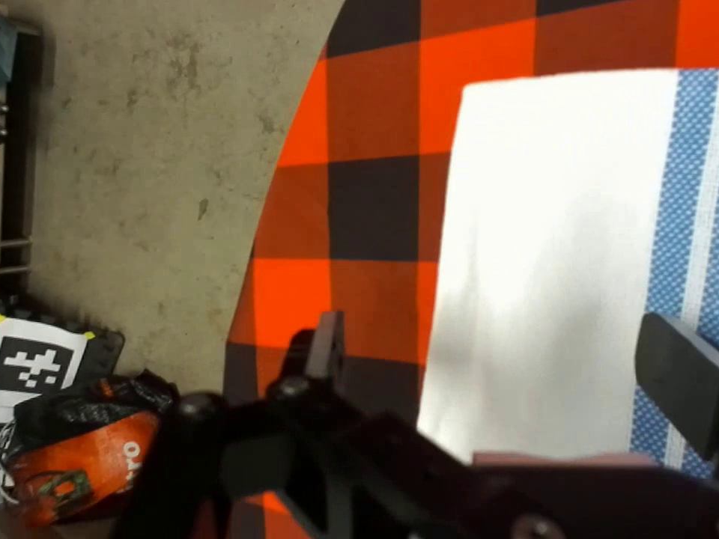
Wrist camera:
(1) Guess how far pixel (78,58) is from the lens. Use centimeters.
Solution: Its depth is about 151.2 centimeters.
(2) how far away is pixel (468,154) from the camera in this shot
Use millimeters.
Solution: Roughly 193 millimeters.
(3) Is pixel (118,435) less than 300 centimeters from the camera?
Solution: yes
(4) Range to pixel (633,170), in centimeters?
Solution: I'd estimate 16.4 centimeters.
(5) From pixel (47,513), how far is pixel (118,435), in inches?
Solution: 8.0 inches or so.
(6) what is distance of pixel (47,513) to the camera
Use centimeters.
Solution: 123.9 centimeters from the camera.
